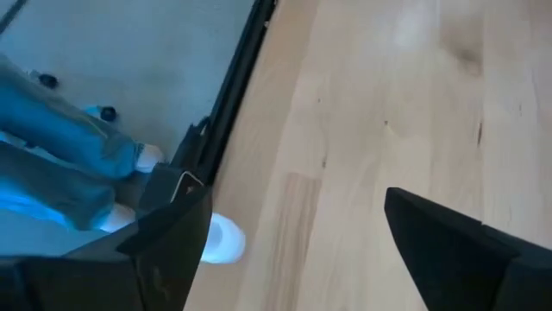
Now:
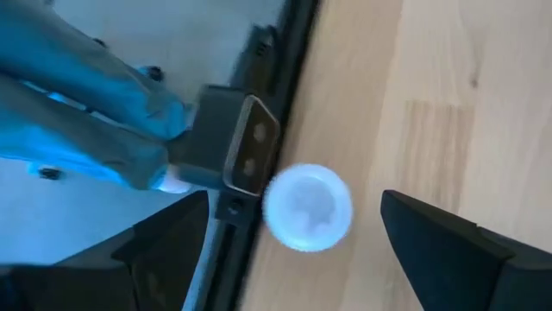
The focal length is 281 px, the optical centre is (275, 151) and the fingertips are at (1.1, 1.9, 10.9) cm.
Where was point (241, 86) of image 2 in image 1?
[179, 165]
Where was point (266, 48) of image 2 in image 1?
[200, 136]
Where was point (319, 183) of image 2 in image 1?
[218, 227]
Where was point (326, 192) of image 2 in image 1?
[218, 233]
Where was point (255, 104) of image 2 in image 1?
[188, 177]
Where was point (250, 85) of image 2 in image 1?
[185, 165]
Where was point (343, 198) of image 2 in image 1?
[230, 238]
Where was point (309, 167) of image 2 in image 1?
[218, 216]
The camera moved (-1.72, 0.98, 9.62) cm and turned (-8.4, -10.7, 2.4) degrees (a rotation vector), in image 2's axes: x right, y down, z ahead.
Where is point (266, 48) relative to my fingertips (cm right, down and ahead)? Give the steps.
Same point in image 1: (200, 136)
Lens distortion: small
Corrected for the turn = (200, 136) rotated by (8.4, 10.7, -2.4) degrees = (252, 97)
Shift in y = 97 - 48 = 49 px
Pixels from centre = 97 - 151 = -54 px
Depth = (focal length · move down - pixels from centre · move ahead) / shift = (281 · 0.98 - (-54) · 9.62) / 49 = (275.38 - (-519.48)) / 49 = 794.86 / 49 = 16.2 cm
Right of the camera = (x - centre x) · depth / focal length = (266 - 275) · 16.2 / 281 = -0.5 cm
Down from the camera = (y - centre y) · depth / focal length = (48 - 151) · 16.2 / 281 = -5.9 cm
Offset = (right, down, depth) - fingertips = (-0.5, -5.9, 16.2) - (1.1, 1.9, 10.9) = (-1.6, -7.8, 5.3) cm
If I closed now, would that point be between the fingertips? no
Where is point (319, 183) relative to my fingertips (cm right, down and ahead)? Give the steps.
Same point in image 1: (218, 227)
Lens distortion: small
Corrected for the turn = (218, 227) rotated by (8.4, 10.7, -2.4) degrees = (274, 184)
Shift in x = 274 - 319 = -45 px
Pixels from centre = 274 - 275 = -1 px
Depth = (focal length · move right - pixels from centre · move ahead) / shift = (281 · (-1.72) - (-1) · 9.62) / (-45) = (-483.32 - (-9.62)) / (-45) = -473.7 / (-45) = 10.5 cm
Right of the camera = (x - centre x) · depth / focal length = (319 - 275) · 10.5 / 281 = 1.6 cm
Down from the camera = (y - centre y) · depth / focal length = (183 - 151) · 10.5 / 281 = 1.2 cm
Offset = (right, down, depth) - fingertips = (1.6, 1.2, 10.5) - (1.1, 1.9, 10.9) = (0.5, -0.7, -0.4) cm
If I closed now, would that point be between the fingertips? yes
